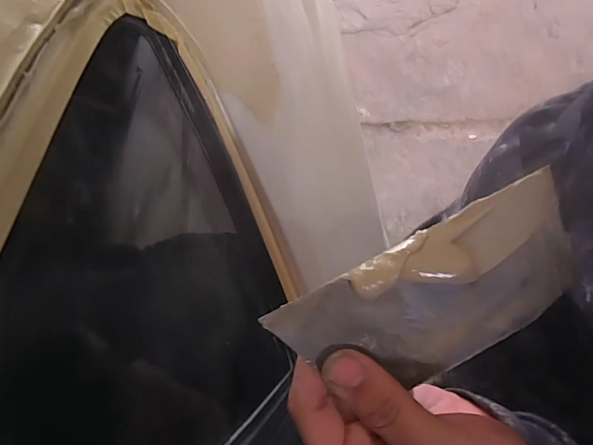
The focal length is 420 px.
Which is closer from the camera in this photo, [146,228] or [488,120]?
[146,228]

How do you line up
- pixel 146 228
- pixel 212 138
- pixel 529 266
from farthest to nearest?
pixel 212 138 → pixel 146 228 → pixel 529 266

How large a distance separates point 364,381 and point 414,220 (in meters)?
1.579

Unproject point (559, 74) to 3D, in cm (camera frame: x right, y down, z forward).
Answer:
(126.2, -71.0, 202.9)

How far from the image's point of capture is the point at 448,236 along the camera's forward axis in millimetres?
188

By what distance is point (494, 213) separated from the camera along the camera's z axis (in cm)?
19.1

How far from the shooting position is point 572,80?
1.983 meters

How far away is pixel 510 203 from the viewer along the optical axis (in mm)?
191

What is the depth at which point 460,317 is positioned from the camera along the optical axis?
20.6cm

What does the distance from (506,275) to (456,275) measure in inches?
1.22

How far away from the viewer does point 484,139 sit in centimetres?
185.0

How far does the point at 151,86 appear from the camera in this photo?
9.84 inches

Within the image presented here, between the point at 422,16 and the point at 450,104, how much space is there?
0.610 metres

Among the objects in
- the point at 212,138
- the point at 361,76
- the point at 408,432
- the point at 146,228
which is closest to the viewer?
the point at 408,432

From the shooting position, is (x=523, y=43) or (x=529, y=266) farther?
(x=523, y=43)

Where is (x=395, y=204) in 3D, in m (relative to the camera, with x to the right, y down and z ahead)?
(0.409, -0.075, 1.749)

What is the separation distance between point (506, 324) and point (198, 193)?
0.185 m

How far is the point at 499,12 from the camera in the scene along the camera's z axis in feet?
7.493

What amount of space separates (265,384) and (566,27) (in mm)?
2644

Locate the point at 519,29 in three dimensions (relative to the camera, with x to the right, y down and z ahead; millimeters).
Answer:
(1168, -1007, 2208)

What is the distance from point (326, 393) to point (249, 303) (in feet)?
0.276

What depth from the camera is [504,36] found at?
218.8 centimetres

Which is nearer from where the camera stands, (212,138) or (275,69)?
(212,138)
